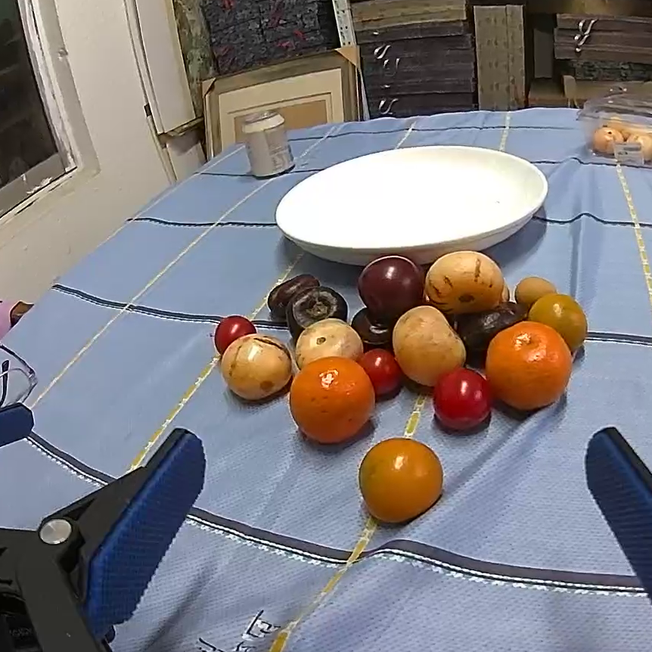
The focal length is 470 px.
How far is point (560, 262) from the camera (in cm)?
35.9
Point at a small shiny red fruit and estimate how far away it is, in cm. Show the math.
Pixel: (461, 394)
Edges: (454, 370), (469, 429)
Size in pixels = sqrt((469 - 454)^2 + (429 - 370)^2) = 61 px
Real size: about 3.2 cm
Distance = focal length * real size / size in pixels = 470 * 3.2 / 61 = 24.7 cm
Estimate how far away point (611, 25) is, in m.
1.139
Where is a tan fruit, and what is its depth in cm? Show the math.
Pixel: (428, 349)
Edges: (397, 363), (451, 327)
Size in pixels = sqrt((451 - 397)^2 + (363 - 327)^2) = 65 px
Real size: about 3.6 cm
Distance = focal length * real size / size in pixels = 470 * 3.6 / 65 = 26.0 cm
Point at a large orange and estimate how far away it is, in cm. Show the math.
Pixel: (529, 360)
Edges: (523, 409), (532, 321)
Size in pixels = sqrt((532 - 523)^2 + (409 - 321)^2) = 88 px
Real size: about 4.7 cm
Distance = focal length * real size / size in pixels = 470 * 4.7 / 88 = 25.1 cm
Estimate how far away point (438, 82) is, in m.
1.443
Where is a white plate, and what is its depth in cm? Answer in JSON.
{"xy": [420, 203], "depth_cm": 47.5}
